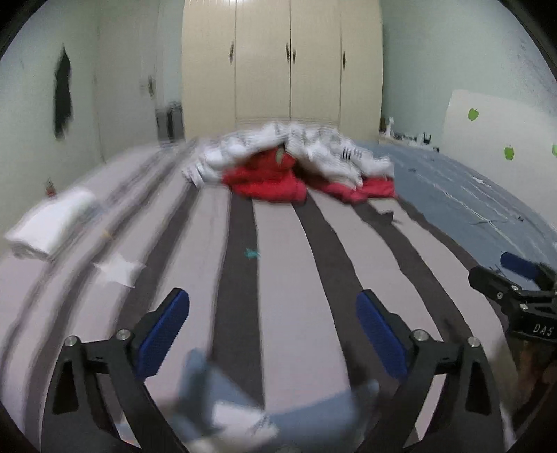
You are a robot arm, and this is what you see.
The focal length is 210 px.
Please compute the straight-line distance between the spot at [285, 85] and the spot at [446, 287]. (Unit: metres) Leave out the unit.
1.597
which one is more distant the spot at [144, 324] or the spot at [215, 90]
spot at [215, 90]
Please determine how far apart the spot at [215, 90] and the spot at [210, 156] are. (Unit: metres) Leave out the unit.
1.228
How far does the spot at [339, 257] lie from the point of view of this shot? (Unit: metres) Leave out the unit.
0.243
Give me the range from the camera to the spot at [446, 287]. (Unit: metres) Leave out the unit.
0.190
